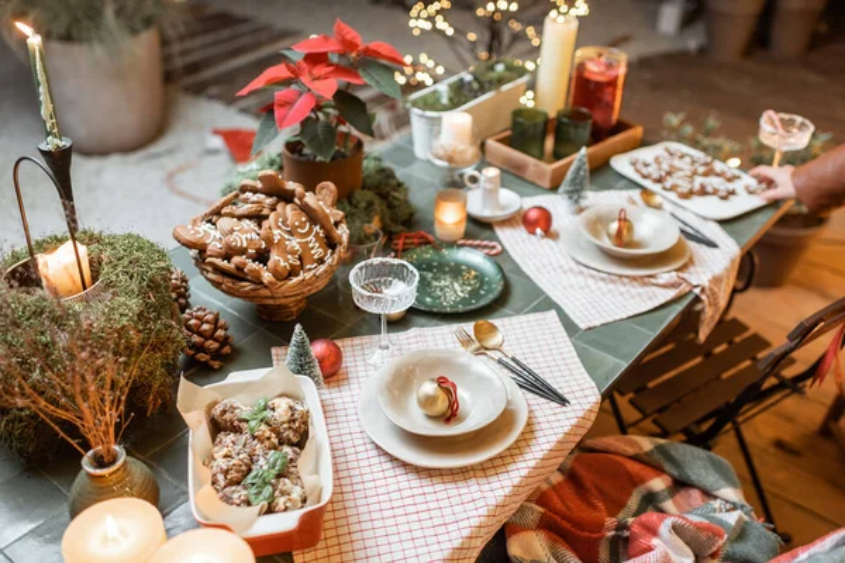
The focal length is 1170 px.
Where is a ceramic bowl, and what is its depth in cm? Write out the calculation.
Position in the image: (431, 366)
Edge pixels: (378, 387), (506, 396)
Span in pixels = sqrt((506 - 378)**2 + (396 - 387)**2) = 128 px
Real span ~ 19.2 cm
Depth = focal length * real span / span in pixels = 1170 * 19.2 / 128 = 175.5 cm
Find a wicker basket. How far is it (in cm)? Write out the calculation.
Position in the image: (262, 293)
Edge pixels: (197, 268), (323, 287)
Span in pixels = sqrt((323 - 197)**2 + (287 - 268)**2) = 127 px
Real span ~ 19.9 cm
Depth = focal length * real span / span in pixels = 1170 * 19.9 / 127 = 183.3 cm
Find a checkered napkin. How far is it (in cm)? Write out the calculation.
Position in the image: (610, 289)
Edge pixels: (506, 249), (731, 286)
Span in pixels = sqrt((731 - 506)**2 + (286 - 249)**2) = 228 px
Real span ~ 40.2 cm
Depth = focal length * real span / span in pixels = 1170 * 40.2 / 228 = 206.3 cm
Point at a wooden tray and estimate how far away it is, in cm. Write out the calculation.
Position in the image: (558, 168)
Edge pixels: (487, 162), (641, 142)
Span in pixels = sqrt((641 - 487)**2 + (162 - 142)**2) = 155 px
Real span ~ 31.7 cm
Depth = focal length * real span / span in pixels = 1170 * 31.7 / 155 = 239.3 cm
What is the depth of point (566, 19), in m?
2.48
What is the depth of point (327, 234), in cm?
189.9
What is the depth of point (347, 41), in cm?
204.8
